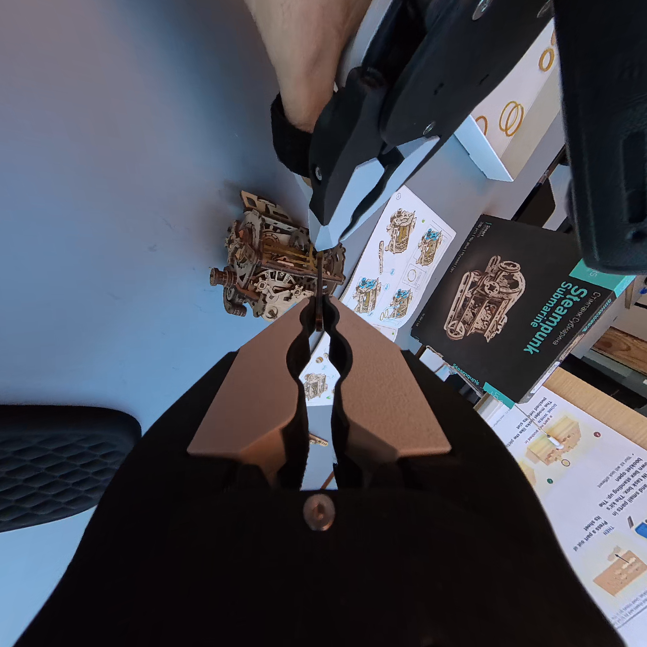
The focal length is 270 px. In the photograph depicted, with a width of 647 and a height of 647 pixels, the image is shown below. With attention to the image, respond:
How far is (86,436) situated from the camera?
223mm

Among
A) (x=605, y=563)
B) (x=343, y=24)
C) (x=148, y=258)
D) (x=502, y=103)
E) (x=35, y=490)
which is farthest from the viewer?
(x=605, y=563)

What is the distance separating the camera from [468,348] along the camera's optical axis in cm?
36.4

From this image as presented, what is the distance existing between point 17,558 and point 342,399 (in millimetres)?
425

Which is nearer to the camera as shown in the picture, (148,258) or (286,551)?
(286,551)

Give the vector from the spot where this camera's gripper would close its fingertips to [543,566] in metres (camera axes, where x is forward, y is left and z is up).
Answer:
(-0.107, -0.039, -0.055)

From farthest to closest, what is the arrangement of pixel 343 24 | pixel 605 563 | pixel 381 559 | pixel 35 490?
pixel 605 563 > pixel 35 490 > pixel 343 24 > pixel 381 559

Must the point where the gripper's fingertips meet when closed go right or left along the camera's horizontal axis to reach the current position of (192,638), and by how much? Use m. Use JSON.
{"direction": "left", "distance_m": 0.016}

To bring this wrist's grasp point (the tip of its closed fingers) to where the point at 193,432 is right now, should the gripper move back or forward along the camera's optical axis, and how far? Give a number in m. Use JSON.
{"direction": "back", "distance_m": 0.085}

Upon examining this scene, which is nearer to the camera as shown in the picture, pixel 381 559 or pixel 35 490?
pixel 381 559

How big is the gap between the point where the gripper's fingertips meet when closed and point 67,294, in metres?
0.18

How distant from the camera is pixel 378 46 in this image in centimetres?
7.8

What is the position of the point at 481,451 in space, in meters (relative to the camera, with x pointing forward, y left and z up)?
(0.064, -0.037, -0.030)

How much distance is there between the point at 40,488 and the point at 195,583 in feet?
0.99

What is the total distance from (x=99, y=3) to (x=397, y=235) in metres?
0.27

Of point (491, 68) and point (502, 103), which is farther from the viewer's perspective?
point (502, 103)

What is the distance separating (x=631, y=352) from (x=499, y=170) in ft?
8.32

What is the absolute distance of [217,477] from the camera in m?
0.06

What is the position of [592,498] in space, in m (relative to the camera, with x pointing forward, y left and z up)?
(0.349, -0.346, -0.225)

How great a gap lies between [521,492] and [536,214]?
551 mm

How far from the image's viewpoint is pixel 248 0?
0.09 metres

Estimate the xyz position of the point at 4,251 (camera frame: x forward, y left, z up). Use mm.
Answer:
(159, 187, 42)

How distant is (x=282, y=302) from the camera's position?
202 millimetres

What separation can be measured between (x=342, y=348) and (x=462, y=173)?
328 mm

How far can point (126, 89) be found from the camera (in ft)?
0.50

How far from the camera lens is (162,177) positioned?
0.18 meters

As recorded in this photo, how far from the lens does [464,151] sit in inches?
11.92
